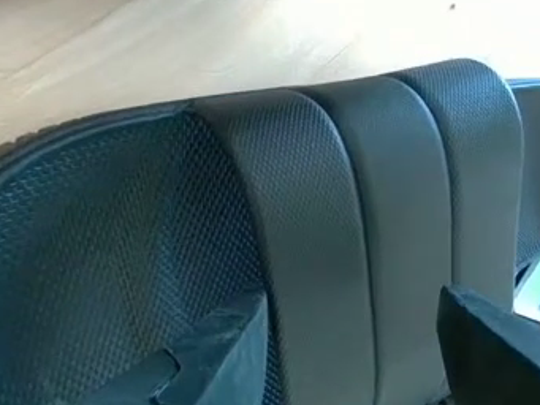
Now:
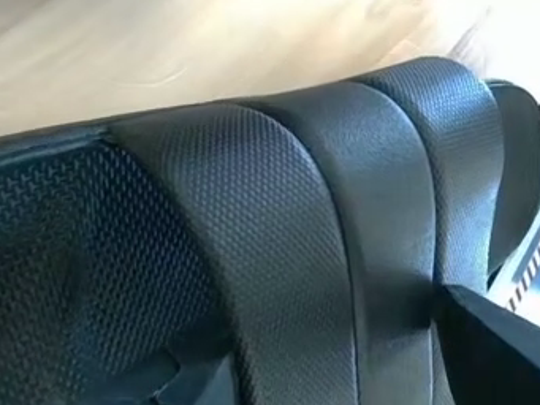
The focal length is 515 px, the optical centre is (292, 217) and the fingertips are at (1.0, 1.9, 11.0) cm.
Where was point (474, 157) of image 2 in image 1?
[490, 153]
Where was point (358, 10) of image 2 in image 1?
[398, 20]
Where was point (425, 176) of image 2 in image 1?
[440, 166]
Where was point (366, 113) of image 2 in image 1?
[395, 105]
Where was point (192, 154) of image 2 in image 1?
[251, 127]
